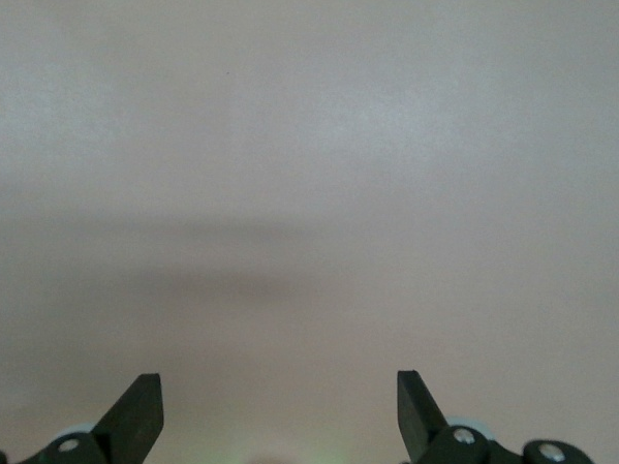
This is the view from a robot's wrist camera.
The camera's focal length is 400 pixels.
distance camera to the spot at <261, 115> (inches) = 23.9
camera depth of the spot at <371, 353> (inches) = 26.1
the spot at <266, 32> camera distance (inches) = 23.1
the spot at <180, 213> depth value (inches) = 25.1
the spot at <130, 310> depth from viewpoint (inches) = 26.3
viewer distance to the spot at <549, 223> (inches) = 24.3
